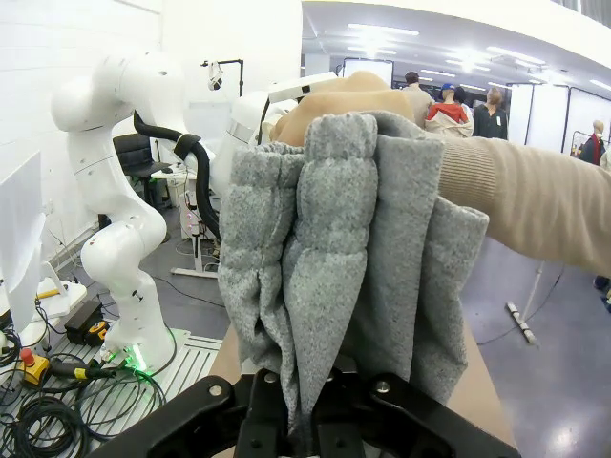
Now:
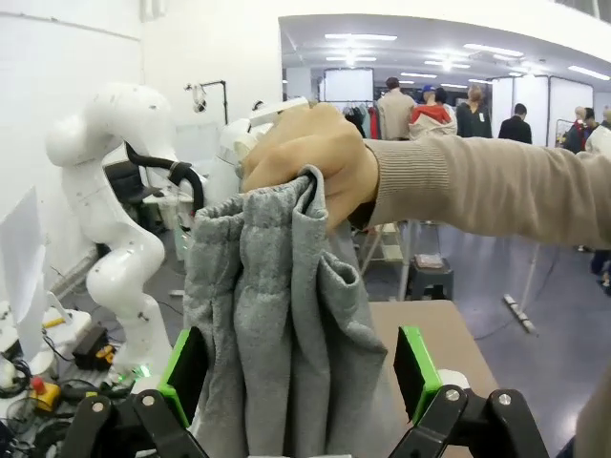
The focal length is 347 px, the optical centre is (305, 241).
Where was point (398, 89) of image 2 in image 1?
[417, 84]
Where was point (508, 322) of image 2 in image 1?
[509, 330]
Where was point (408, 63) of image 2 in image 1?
[428, 60]
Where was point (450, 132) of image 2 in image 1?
[466, 132]
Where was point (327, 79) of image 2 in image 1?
[346, 68]
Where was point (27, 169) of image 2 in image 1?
[36, 136]
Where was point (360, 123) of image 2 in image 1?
hidden
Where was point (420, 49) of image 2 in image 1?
[442, 47]
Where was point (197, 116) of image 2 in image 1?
[211, 94]
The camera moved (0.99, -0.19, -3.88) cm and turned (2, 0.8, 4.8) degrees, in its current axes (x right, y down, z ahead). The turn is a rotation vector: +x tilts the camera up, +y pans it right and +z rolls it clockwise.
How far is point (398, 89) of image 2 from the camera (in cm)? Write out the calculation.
Same point in image 1: (417, 84)
Lens distortion: too large to triangulate
Depth by eye ≈ 388.7 cm
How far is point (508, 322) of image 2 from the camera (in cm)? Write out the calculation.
Same point in image 1: (509, 330)
Lens distortion: too large to triangulate
Depth by eye ≈ 211.9 cm
